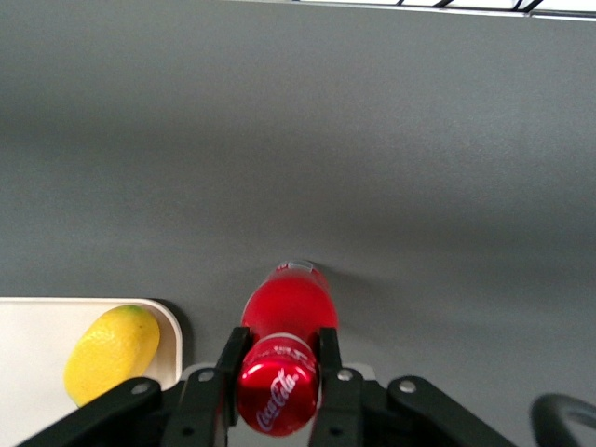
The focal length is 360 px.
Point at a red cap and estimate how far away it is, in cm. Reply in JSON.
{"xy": [277, 379], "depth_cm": 11.2}
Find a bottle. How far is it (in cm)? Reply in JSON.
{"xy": [286, 312], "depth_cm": 15.3}
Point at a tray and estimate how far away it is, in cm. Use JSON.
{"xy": [42, 330], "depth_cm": 29.7}
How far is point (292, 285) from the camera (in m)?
0.17
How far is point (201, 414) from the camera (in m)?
0.09
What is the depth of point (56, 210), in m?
0.30
